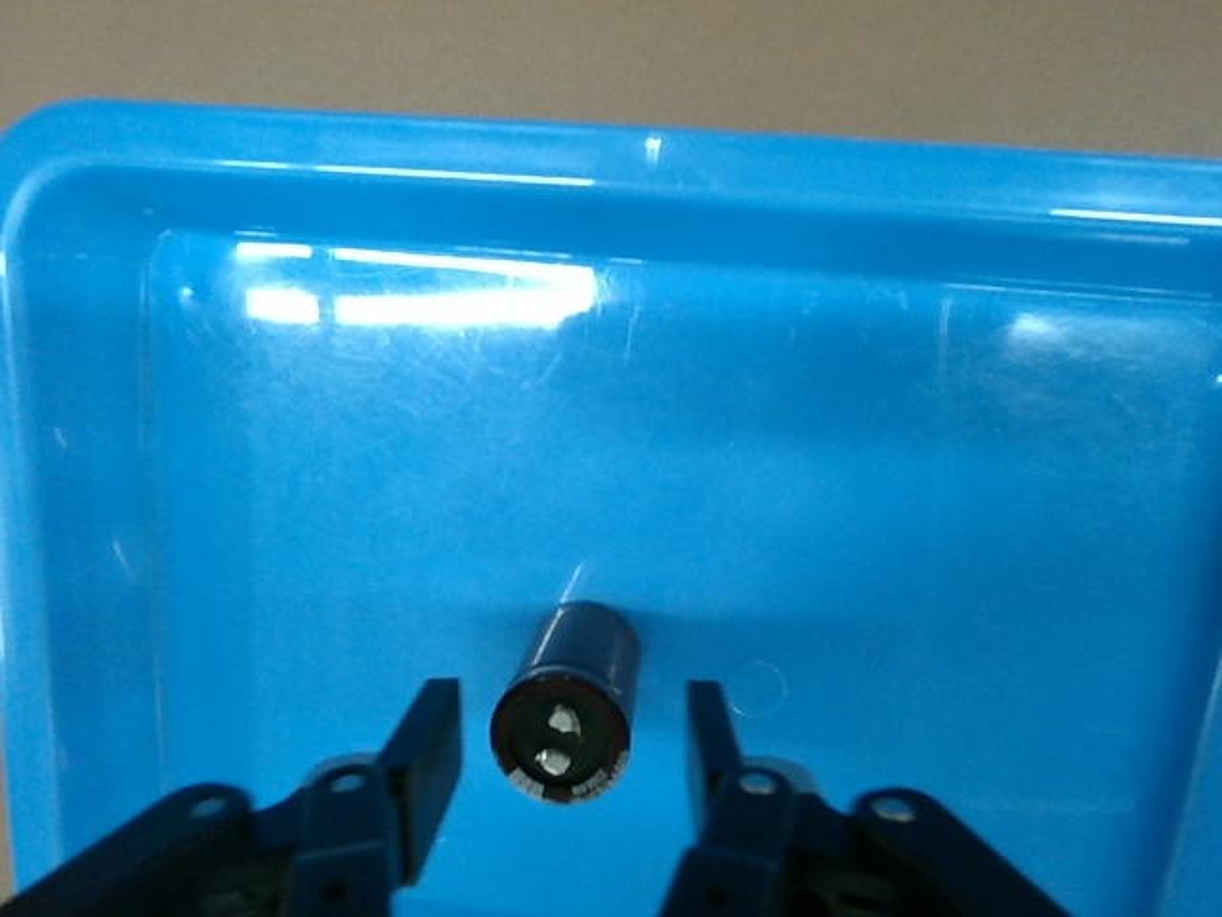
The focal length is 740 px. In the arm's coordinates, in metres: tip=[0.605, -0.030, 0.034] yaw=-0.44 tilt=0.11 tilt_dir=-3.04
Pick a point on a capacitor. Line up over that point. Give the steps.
Capacitor: pixel (562, 717)
Spot straight below the gripper: (570, 746)
Error right in the image ≈ -0.001 m
Error up in the image ≈ 0.011 m
Image right, in the arm's axes = (cos(yaw), sin(yaw)) = (cos(-0.44), sin(-0.44)) = (0.905, -0.426)
Image up, in the arm's axes = (-sin(yaw), cos(yaw)) = (0.426, 0.905)
Move = error right · image right + error up · image up = -0.001 · (0.905, -0.426) + 0.011 · (0.426, 0.905) = (0.004, 0.010) m
New position = tip + move = (0.605, -0.030) + (0.004, 0.010) = (0.609, -0.020) m
Distance to move = √(0.004² + 0.010²) = 0.011 m
Lined up already (within 0.02 m)? 0.011 < 0.02, so yes
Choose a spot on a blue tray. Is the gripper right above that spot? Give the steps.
Blue tray: pixel (363, 390)
Spot straight below the gripper: (570, 746)
Error right in the image ≈ -0.058 m
Error up in the image ≈ 0.078 m
Image right, in the arm's axes = (cos(yaw), sin(yaw)) = (cos(-0.44), sin(-0.44)) = (0.905, -0.426)
Image up, in the arm's axes = (-sin(yaw), cos(yaw)) = (0.426, 0.905)
Move = error right · image right + error up · image up = -0.058 · (0.905, -0.426) + 0.078 · (0.426, 0.905) = (-0.019, 0.095) m
New position = tip + move = (0.605, -0.030) + (-0.019, 0.095) = (0.586, 0.065) m
Distance to move = √((-0.019)² + 0.095²) = 0.097 m
Lined up (within 0.02 m)? 0.097 ≥ 0.02, so no
